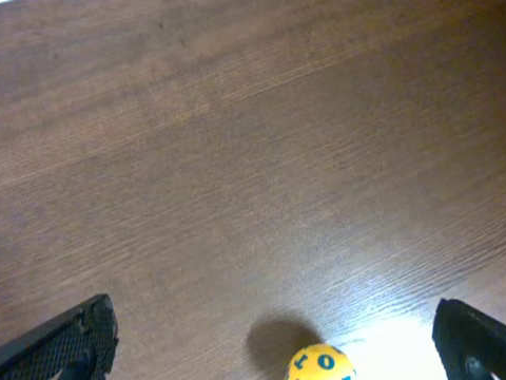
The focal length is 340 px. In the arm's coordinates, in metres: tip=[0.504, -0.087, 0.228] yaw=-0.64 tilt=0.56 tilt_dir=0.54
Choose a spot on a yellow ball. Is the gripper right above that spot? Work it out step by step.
Yellow ball: at (320, 363)
Going straight down, the gripper lands at: (222, 246)
Gap right in the image: about 0.085 m
Gap up in the image: about -0.100 m
Image right, in the arm's axes = (cos(yaw), sin(yaw)) = (cos(-0.64), sin(-0.64)) = (0.802, -0.597)
Image up, in the arm's axes = (-sin(yaw), cos(yaw)) = (0.597, 0.802)
Move = gap right * image right + gap up * image up = 0.085 * (0.802, -0.597) + (-0.100) * (0.597, 0.802) = (0.008, -0.131) m
Target = tip + move = (0.504, -0.087) + (0.008, -0.131) = (0.512, -0.218) m
Length of the move = sqrt(0.008^2 + (-0.131)^2) = 0.131 m
Lined up (within 0.02 m)? 0.131 >= 0.02, so no
